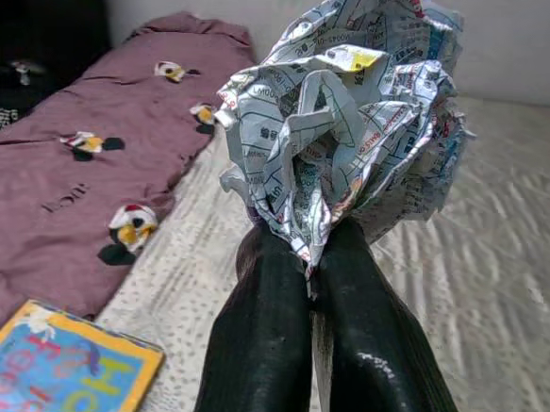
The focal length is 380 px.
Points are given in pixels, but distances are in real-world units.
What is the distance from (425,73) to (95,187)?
0.731 m

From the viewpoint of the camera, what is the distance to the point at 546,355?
523mm

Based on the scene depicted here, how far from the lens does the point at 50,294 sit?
51.7 cm

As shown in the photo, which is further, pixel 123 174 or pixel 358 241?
pixel 123 174

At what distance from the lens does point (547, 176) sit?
921 millimetres

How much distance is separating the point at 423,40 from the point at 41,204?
2.392 ft

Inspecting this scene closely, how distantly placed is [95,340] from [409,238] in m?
0.529

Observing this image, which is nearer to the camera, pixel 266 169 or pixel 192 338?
pixel 266 169

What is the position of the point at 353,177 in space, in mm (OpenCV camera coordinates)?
(18, -7, 91)

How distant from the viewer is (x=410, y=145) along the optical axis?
0.095 metres

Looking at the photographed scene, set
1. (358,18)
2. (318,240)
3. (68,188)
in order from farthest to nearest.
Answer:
(68,188) > (358,18) > (318,240)

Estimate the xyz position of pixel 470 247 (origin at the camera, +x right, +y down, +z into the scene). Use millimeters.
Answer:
(351, 75, 695)

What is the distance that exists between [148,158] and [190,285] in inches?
14.11

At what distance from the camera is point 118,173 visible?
0.767 meters

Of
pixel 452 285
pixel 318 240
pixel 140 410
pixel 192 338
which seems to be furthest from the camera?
pixel 452 285

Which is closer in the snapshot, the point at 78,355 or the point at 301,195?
the point at 301,195

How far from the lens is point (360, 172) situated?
91 millimetres

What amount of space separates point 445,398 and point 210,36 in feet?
4.641

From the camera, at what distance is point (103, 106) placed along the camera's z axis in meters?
0.999

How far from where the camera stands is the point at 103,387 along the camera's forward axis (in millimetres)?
435

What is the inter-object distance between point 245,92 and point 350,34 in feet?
0.124

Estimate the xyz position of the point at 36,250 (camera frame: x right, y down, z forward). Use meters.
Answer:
(-0.364, 0.068, 0.579)

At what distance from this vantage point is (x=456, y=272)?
638 mm
